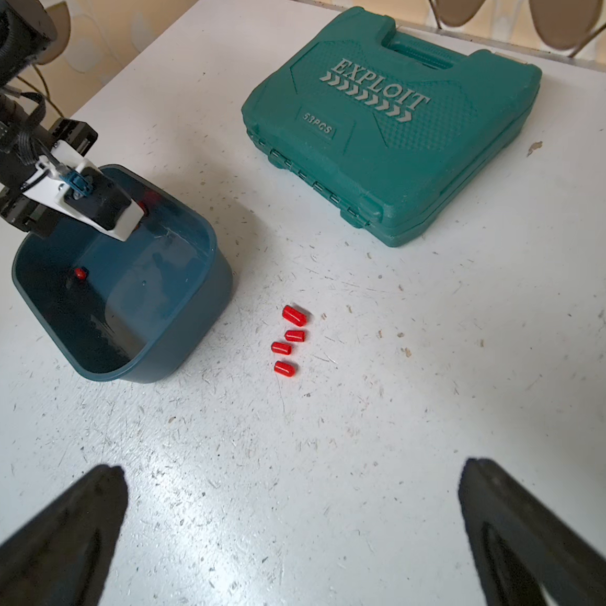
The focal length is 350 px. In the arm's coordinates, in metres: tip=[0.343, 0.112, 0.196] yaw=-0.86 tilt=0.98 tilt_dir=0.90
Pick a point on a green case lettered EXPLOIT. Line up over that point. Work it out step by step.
Green case lettered EXPLOIT: pixel (388, 126)
Spot straight below the gripper: (357, 489)
Offset right in the picture: about 0.057 m
Offset up in the picture: about 0.272 m
Picture right, in the arm's axes = (cos(yaw), sin(yaw)) = (cos(-0.86), sin(-0.86)) = (0.652, -0.758)
Picture up, in the arm's axes = (-sin(yaw), cos(yaw)) = (0.758, 0.652)
Move = offset right * picture right + offset up * picture up = 0.057 * (0.652, -0.758) + 0.272 * (0.758, 0.652) = (0.243, 0.134) m
New position = tip + move = (0.343, 0.112) + (0.243, 0.134) = (0.586, 0.246) m
Distance to move = sqrt(0.243^2 + 0.134^2) = 0.277 m
Lined up already (within 0.02 m)? 0.277 >= 0.02, so no
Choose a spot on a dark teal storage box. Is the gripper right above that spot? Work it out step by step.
Dark teal storage box: pixel (210, 283)
Spot straight below the gripper: (357, 489)
Offset right in the picture: about -0.110 m
Offset up in the picture: about 0.149 m
Picture right, in the arm's axes = (cos(yaw), sin(yaw)) = (cos(-0.86), sin(-0.86)) = (0.652, -0.758)
Picture up, in the arm's axes = (-sin(yaw), cos(yaw)) = (0.758, 0.652)
Move = offset right * picture right + offset up * picture up = -0.110 * (0.652, -0.758) + 0.149 * (0.758, 0.652) = (0.041, 0.181) m
New position = tip + move = (0.343, 0.112) + (0.041, 0.181) = (0.384, 0.293) m
Distance to move = sqrt(0.041^2 + 0.181^2) = 0.186 m
Lined up (within 0.02 m)? 0.186 >= 0.02, so no
